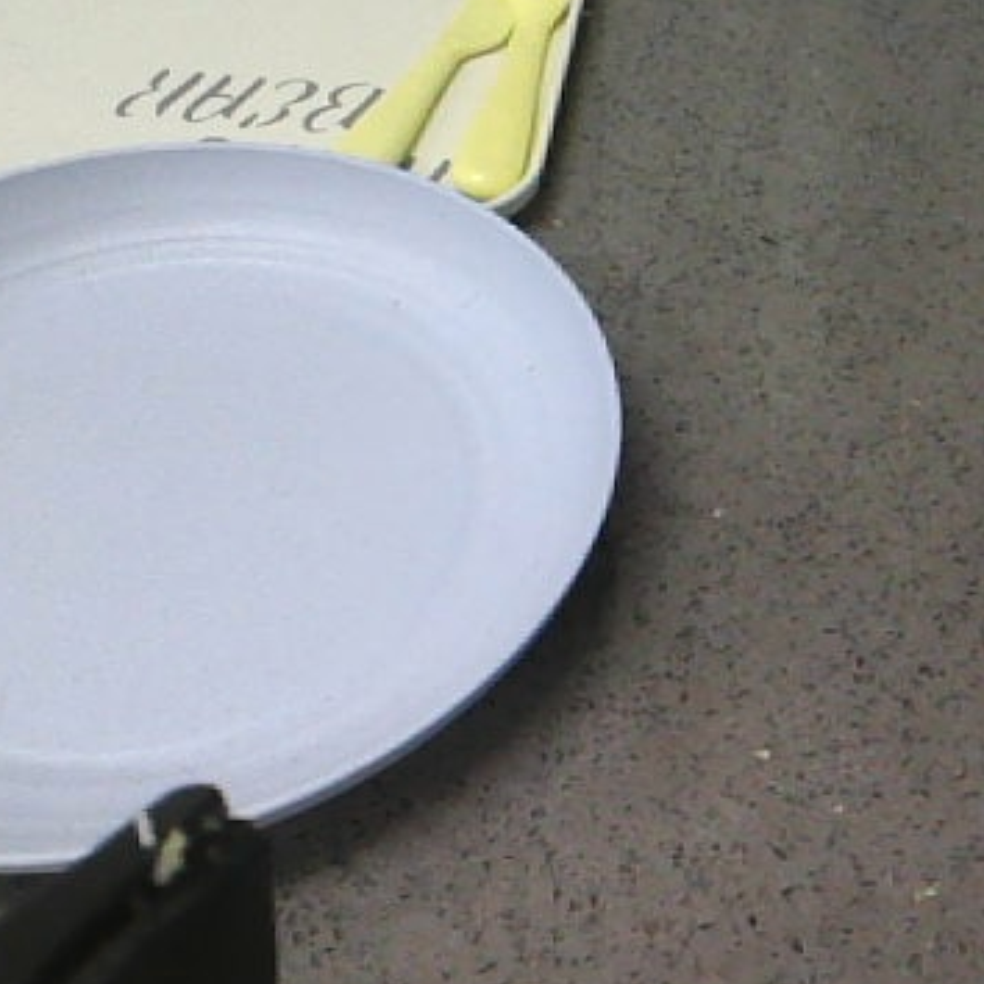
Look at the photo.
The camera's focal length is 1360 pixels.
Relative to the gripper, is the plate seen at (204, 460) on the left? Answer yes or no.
Yes

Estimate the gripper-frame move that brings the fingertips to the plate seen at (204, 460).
12.6 cm to the left, 4.6 cm down, 24.1 cm forward

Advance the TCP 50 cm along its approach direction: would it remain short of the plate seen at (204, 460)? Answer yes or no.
No

